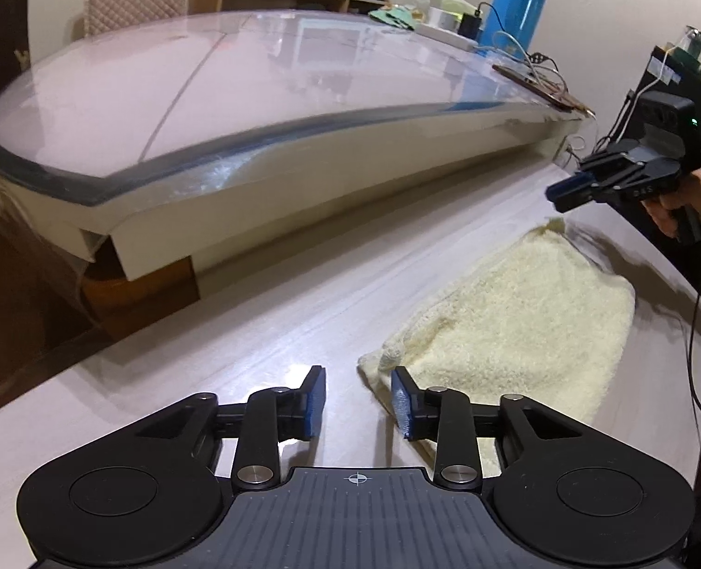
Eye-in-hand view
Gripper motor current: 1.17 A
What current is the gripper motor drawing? 1.17 A
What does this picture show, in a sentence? A black gripper is held over a pale surface with a light yellow cloth on it, while a hand on the right holds a similar black device.
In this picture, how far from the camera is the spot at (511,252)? about 10.8 in
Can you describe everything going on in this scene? A pale yellow cloth lies on a light, smooth surface in front of a black two-fingered gripper, and a hand at the right holds another black gripper-like device near the cloth's far end. To the left is a raised, glossy white top with a dark edge band. Cables, a greenish cloth and other small items are gathered toward the back.
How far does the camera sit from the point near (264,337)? about 7.6 in
